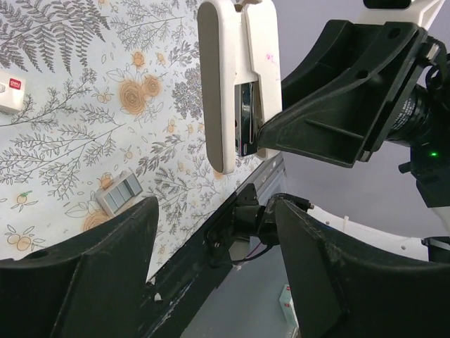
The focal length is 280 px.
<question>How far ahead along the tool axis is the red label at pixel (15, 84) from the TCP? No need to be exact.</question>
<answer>About 0.13 metres</answer>
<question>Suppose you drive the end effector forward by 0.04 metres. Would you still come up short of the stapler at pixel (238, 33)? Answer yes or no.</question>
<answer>Yes</answer>
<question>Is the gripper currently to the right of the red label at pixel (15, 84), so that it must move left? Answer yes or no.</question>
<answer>Yes</answer>
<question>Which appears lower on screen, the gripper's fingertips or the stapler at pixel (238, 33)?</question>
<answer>The gripper's fingertips</answer>
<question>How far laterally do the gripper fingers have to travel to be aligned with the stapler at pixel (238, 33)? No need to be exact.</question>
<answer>Right: 0.01 metres</answer>
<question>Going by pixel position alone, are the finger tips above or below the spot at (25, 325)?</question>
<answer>Above</answer>
